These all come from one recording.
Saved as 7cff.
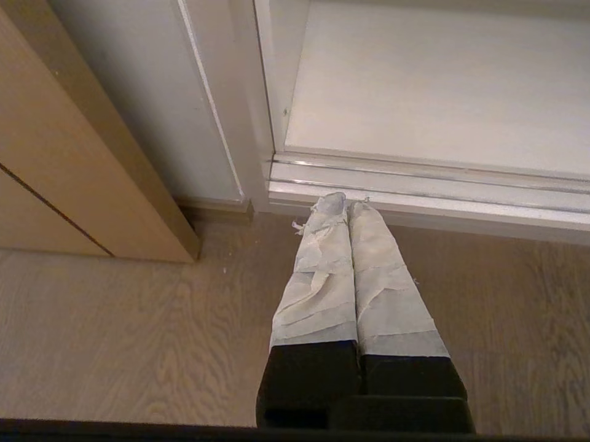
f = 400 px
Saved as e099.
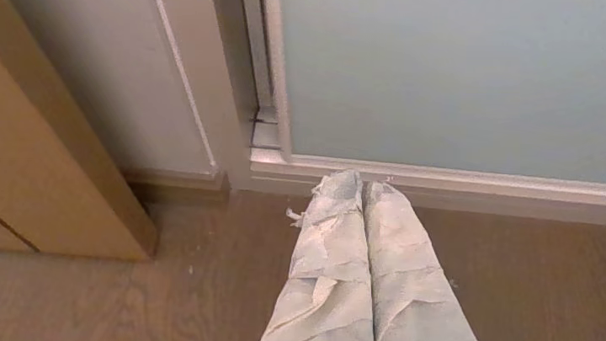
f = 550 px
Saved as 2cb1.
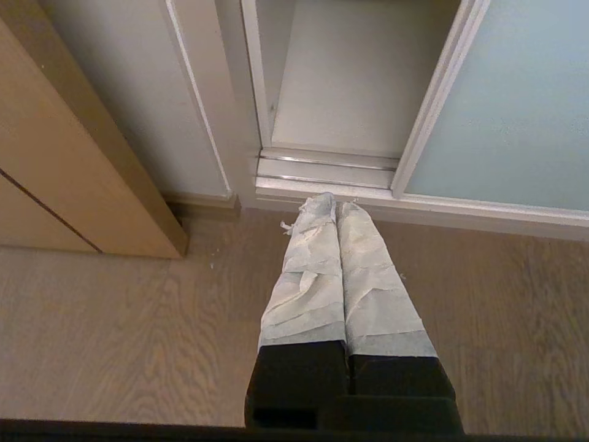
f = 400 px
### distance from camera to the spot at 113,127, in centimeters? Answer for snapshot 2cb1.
46.4cm

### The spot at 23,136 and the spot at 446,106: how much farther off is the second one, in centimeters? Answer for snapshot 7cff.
40.2cm

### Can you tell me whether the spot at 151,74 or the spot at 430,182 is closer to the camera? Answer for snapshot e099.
The spot at 151,74

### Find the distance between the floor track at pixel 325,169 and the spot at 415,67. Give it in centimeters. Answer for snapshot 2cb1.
33.2cm

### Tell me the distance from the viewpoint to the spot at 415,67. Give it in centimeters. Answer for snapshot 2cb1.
88.5cm

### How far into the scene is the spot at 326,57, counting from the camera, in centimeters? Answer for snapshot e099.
57.6cm

